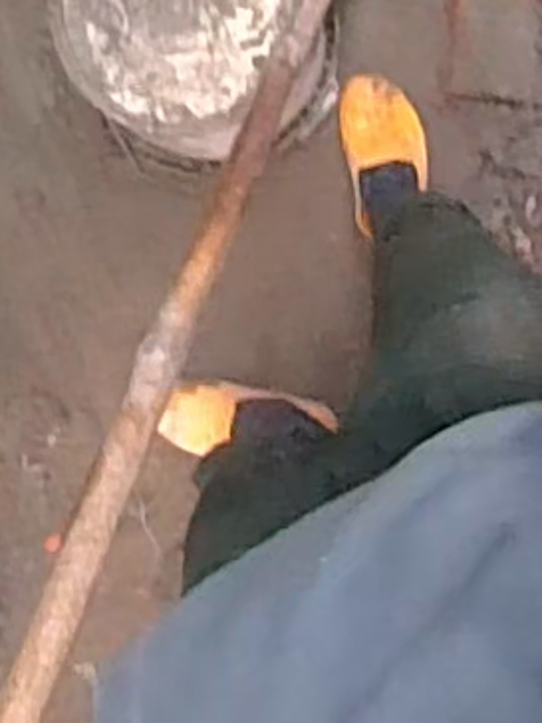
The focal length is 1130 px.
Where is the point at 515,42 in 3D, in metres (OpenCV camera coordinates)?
(0.302, -0.396, 1.408)

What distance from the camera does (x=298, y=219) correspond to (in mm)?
1461

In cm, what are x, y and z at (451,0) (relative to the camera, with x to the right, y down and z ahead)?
(22.4, -44.8, 139.8)

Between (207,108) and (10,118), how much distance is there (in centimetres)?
43.8

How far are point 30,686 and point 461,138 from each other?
1.036 m

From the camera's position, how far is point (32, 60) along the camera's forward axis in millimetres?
1417

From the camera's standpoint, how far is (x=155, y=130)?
1115mm

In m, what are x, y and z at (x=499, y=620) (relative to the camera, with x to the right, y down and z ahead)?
(0.065, 0.074, 0.335)

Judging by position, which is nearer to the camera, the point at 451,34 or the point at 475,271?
the point at 475,271

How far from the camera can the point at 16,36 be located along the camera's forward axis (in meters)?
1.409

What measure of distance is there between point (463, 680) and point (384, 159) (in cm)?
112.1

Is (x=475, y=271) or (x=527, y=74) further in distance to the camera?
(x=527, y=74)

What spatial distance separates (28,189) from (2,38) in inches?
7.78

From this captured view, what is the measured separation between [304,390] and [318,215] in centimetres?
24.4

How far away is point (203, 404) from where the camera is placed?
4.813 ft

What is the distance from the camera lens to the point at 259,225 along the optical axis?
1.486 meters

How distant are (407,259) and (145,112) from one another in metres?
0.367

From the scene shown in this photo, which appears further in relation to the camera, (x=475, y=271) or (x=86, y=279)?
(x=86, y=279)

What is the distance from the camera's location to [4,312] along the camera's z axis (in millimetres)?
1494

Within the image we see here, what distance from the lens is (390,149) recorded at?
138.9 centimetres

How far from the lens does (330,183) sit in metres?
1.419
